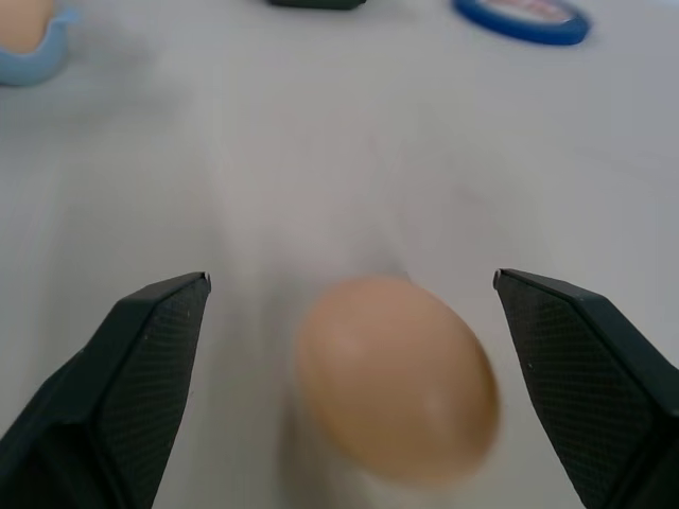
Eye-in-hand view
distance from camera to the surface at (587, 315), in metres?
Approximately 0.069 metres.
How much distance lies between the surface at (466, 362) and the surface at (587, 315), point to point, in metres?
Roughly 0.031 metres.
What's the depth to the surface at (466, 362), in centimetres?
Its depth is about 9.4 centimetres.
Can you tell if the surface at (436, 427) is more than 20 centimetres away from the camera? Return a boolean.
false
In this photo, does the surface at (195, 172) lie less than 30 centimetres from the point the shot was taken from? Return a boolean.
true
